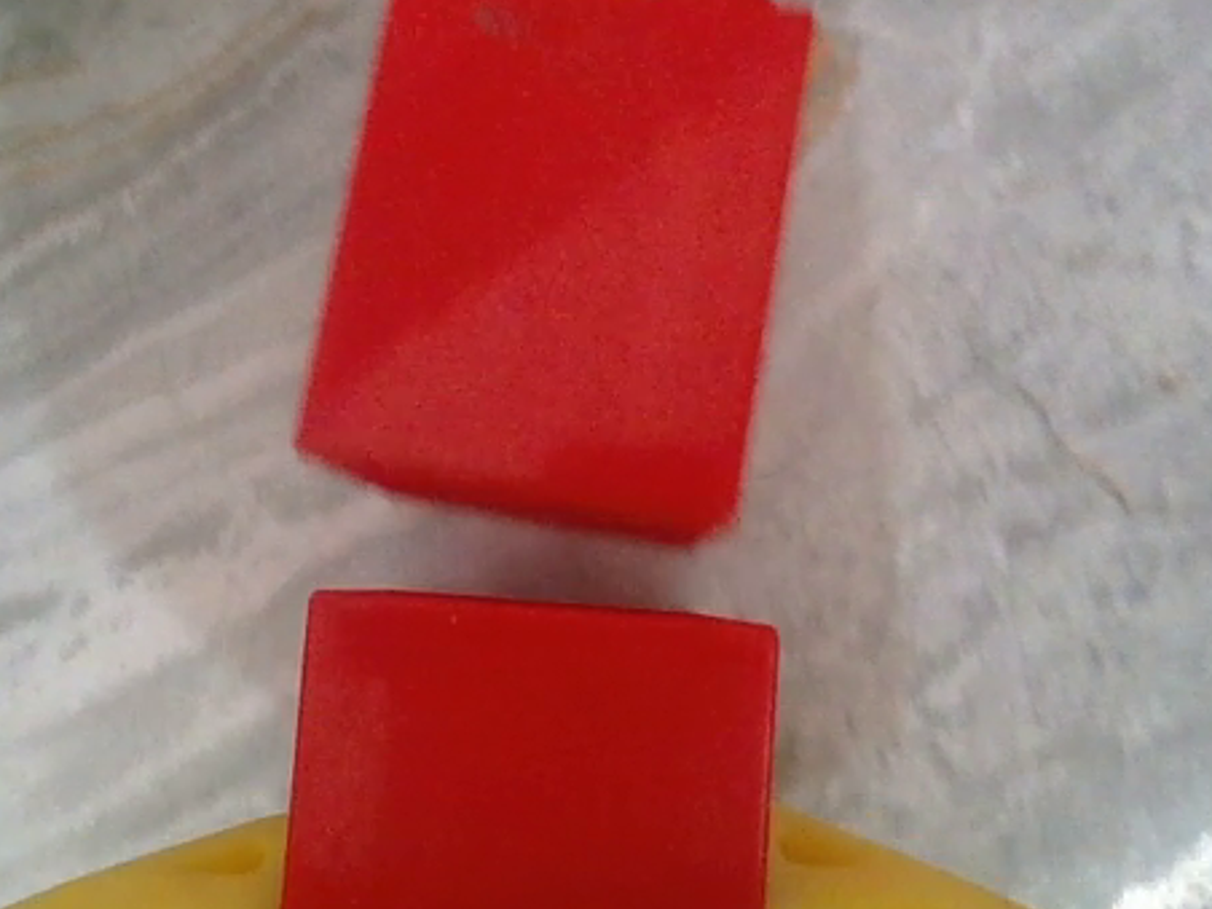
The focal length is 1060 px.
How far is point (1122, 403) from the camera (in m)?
0.099
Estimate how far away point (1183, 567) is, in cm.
9.6
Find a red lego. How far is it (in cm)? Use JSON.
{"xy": [524, 875], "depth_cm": 6.6}
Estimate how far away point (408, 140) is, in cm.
7.7
